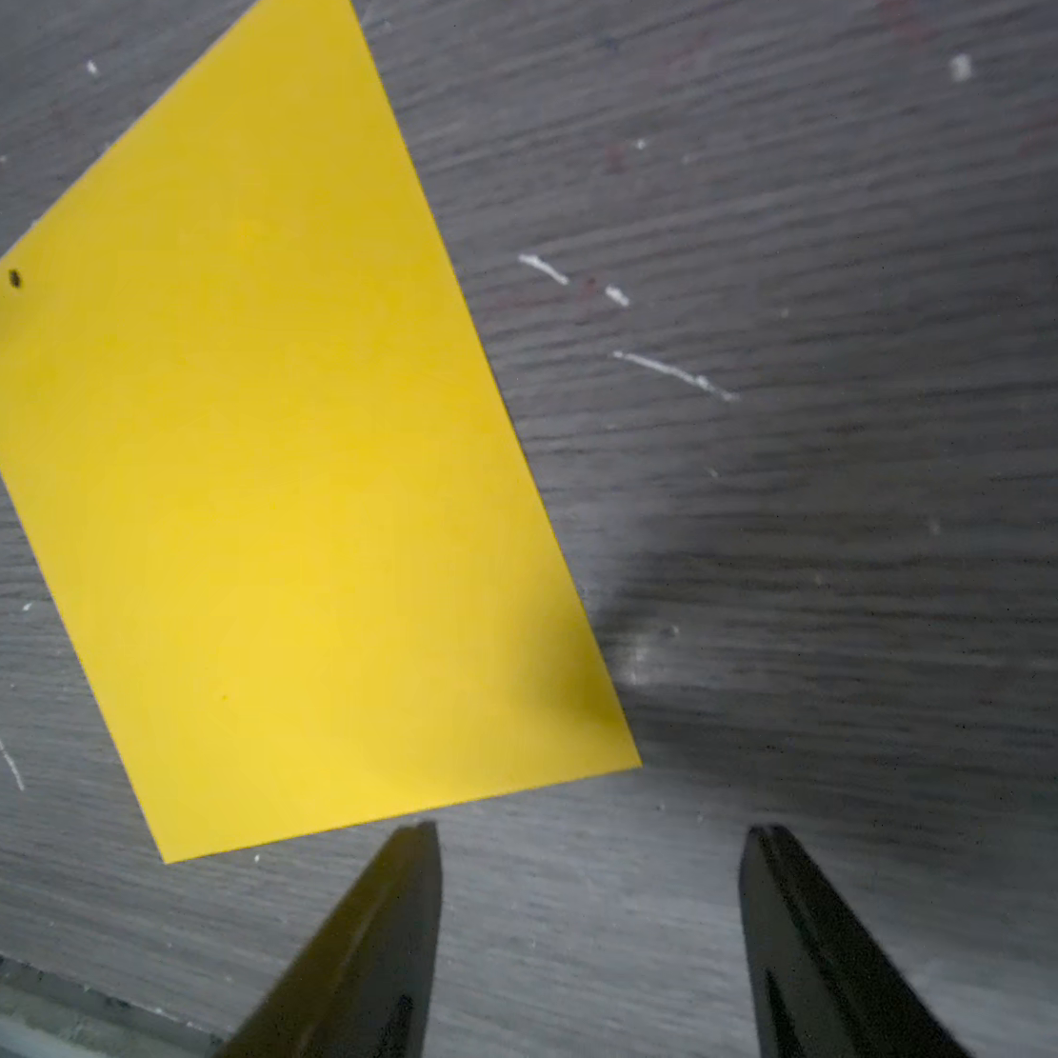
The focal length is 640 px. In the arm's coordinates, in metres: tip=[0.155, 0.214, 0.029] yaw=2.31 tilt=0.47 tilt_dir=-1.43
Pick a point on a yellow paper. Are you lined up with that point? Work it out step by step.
Yellow paper: at (226, 369)
Where the gripper would land: (655, 767)
Gap right in the image ≈ -0.094 m
Gap up in the image ≈ 0.066 m
Image right, in the arm's axes = (cos(yaw), sin(yaw)) = (cos(2.31), sin(2.31)) = (-0.674, 0.739)
Image up, in the arm's axes = (-sin(yaw), cos(yaw)) = (-0.739, -0.674)
Move = gap right × image right + gap up × image up = -0.094 × (-0.674, 0.739) + 0.066 × (-0.739, -0.674) = (0.015, -0.114) m
Target = tip + move = (0.155, 0.214) + (0.015, -0.114) = (0.170, 0.100) m
Length of the move = √(0.015² + (-0.114)²) = 0.115 m
Lined up (within 0.02 m)? 0.115 ≥ 0.02, so no
